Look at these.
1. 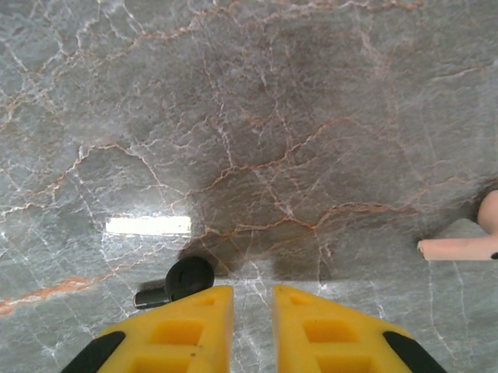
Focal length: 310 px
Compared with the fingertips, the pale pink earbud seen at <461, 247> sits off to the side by 2.3 in right.
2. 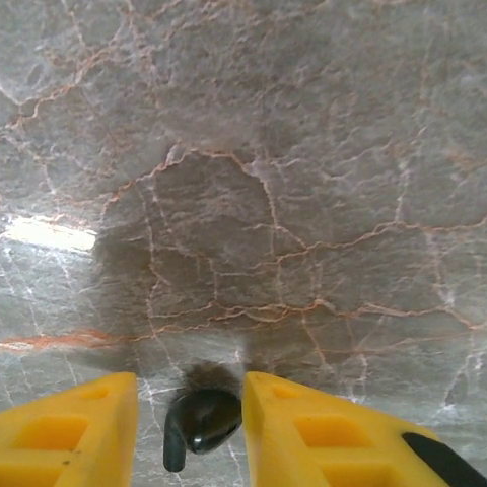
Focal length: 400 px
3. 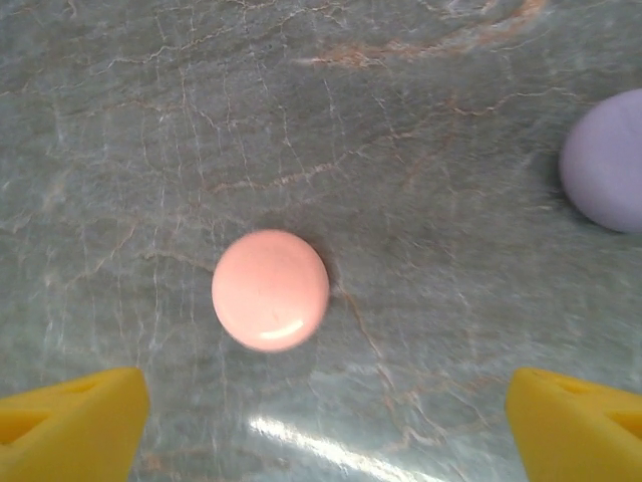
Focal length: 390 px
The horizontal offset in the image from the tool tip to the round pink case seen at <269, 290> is 0.9 in left.
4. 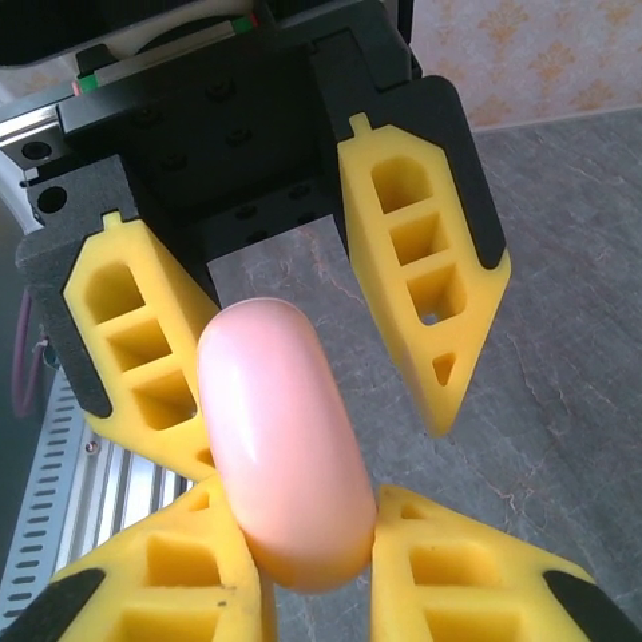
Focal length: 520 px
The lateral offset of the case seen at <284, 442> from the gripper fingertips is 0.2 in left.
